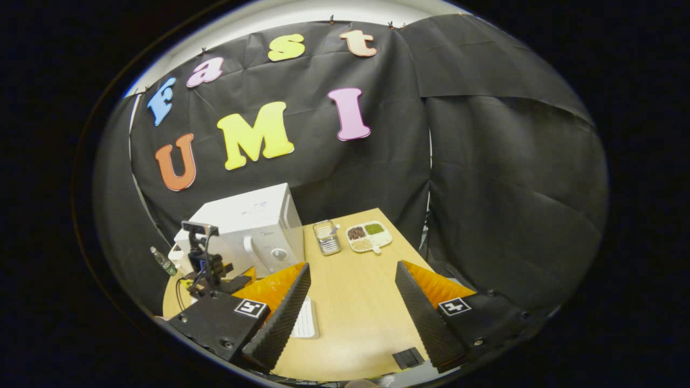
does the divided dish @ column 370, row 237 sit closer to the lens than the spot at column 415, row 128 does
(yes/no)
yes
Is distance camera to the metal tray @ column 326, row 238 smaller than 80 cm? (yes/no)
yes
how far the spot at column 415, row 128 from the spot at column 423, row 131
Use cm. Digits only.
5.2
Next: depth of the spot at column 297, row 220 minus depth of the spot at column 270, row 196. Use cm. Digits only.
11.8
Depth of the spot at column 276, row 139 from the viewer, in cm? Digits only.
70.5
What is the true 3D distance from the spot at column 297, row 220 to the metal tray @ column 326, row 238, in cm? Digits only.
16.1
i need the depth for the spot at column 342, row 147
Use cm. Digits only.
77.5
